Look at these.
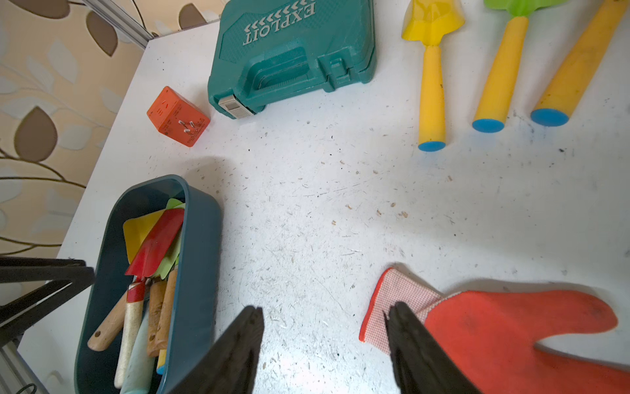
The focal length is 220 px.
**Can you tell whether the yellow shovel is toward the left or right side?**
right

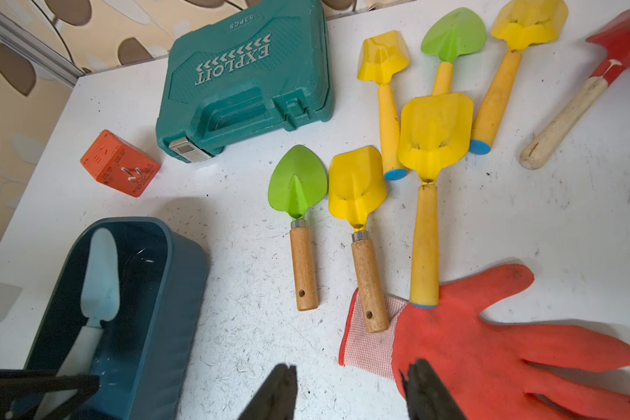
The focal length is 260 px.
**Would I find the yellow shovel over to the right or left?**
right

